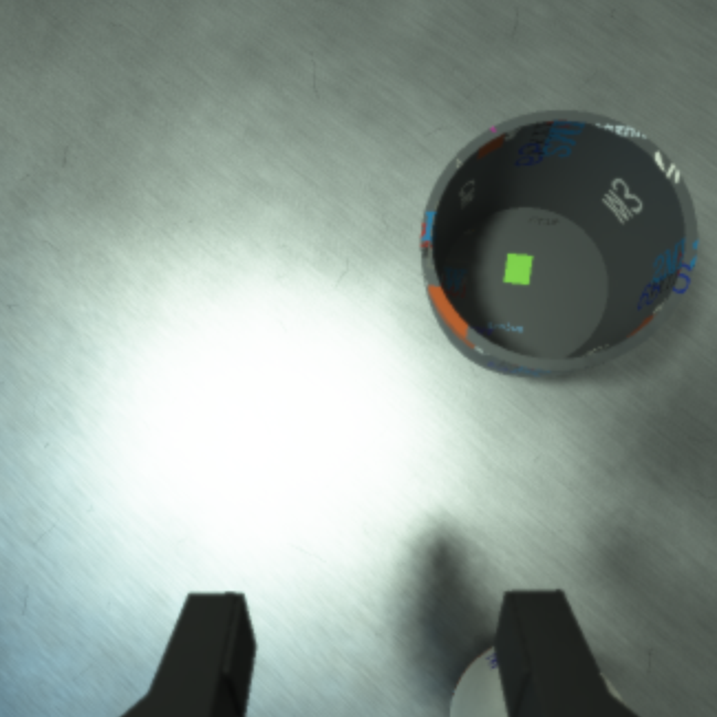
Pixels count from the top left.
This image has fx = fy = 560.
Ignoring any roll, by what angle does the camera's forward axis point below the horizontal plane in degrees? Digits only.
80

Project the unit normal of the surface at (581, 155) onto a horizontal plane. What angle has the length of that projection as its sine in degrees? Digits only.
87

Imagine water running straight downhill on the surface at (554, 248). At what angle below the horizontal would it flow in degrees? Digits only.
0

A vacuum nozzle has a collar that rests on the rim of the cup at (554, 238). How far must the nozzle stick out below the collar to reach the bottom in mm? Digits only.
57

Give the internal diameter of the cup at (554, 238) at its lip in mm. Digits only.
77

